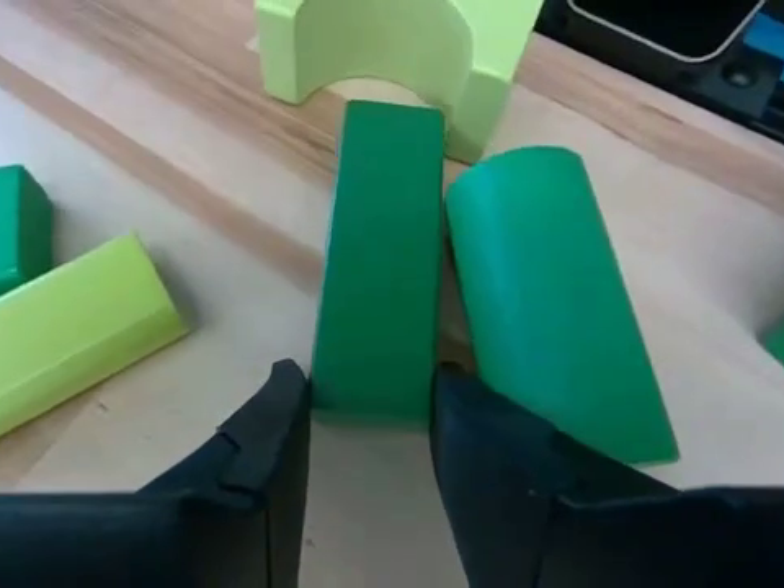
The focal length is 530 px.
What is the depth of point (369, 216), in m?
0.115
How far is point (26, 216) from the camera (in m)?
0.115
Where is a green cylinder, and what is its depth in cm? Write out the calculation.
Pixel: (557, 337)
Endpoints: (474, 344), (627, 294)
Size in pixels = sqrt((627 - 474)^2 + (344 - 294)^2) = 161 px
Real size ≈ 2.8 cm
Distance = focal length * real size / size in pixels = 530 * 2.8 / 161 = 9.2 cm
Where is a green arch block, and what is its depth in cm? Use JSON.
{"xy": [440, 46], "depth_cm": 12.2}
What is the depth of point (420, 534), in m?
0.101
